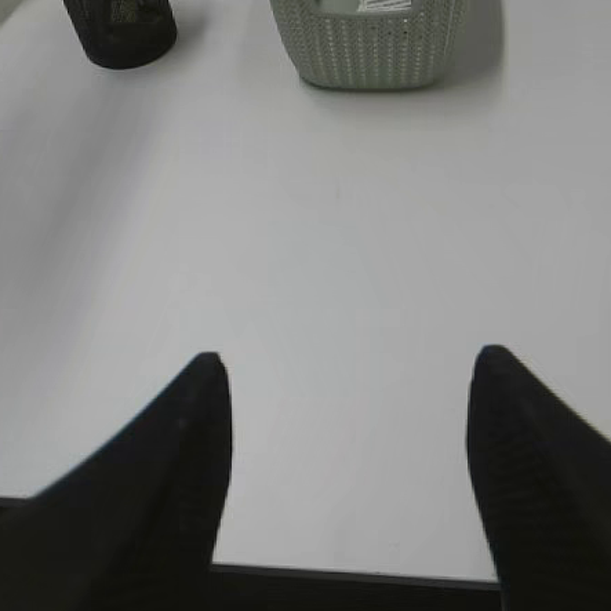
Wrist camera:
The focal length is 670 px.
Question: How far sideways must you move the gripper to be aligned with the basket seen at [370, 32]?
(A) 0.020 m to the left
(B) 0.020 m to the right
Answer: (B) 0.020 m to the right

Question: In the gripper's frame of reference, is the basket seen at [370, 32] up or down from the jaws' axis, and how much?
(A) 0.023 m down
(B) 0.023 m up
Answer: (B) 0.023 m up

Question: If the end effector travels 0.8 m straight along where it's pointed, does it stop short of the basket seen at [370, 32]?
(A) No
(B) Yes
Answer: (A) No

